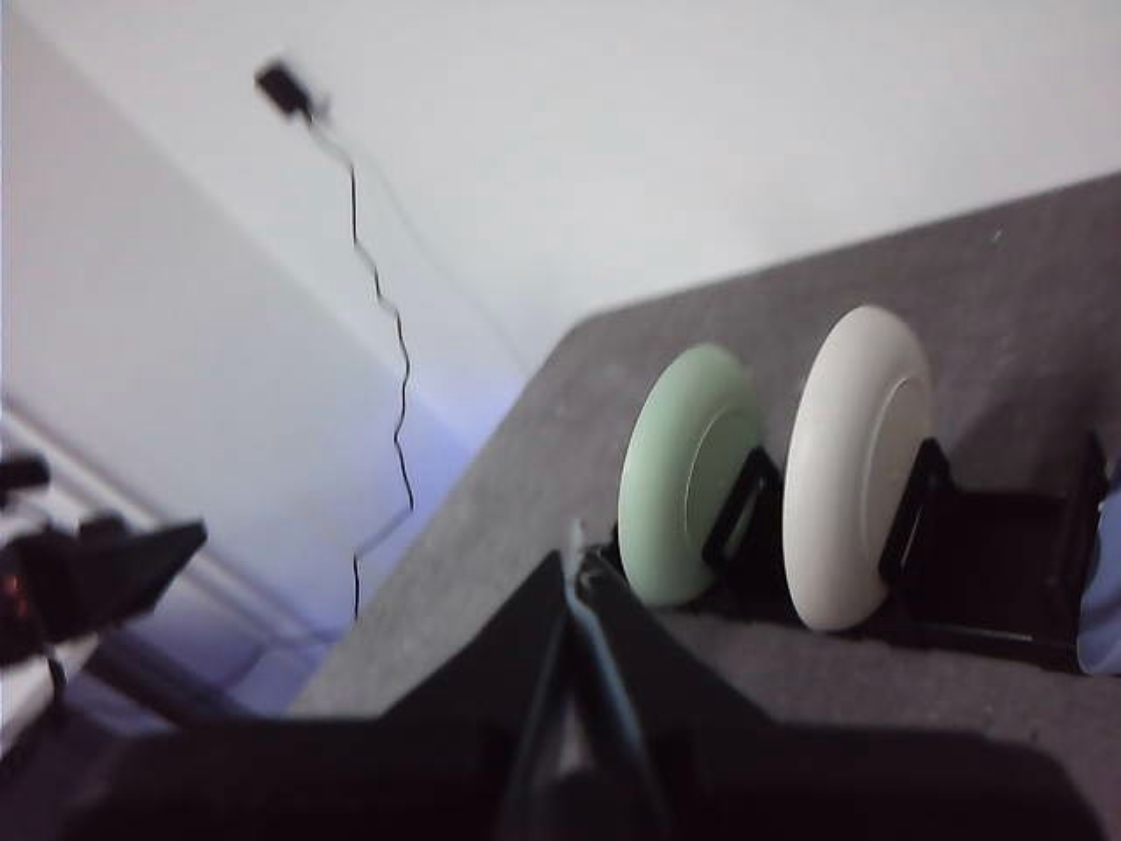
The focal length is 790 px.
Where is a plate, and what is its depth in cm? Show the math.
Pixel: (862, 424)
Endpoints: (807, 626), (893, 316)
Apparent size = sqrt((893 - 807)^2 + (626 - 316)^2) = 322 px
Actual size ≈ 18.6 cm
Distance = focal length * actual size / apparent size = 790 * 18.6 / 322 = 45.6 cm
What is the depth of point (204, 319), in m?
1.565
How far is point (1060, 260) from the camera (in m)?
0.659
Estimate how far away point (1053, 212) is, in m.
0.705
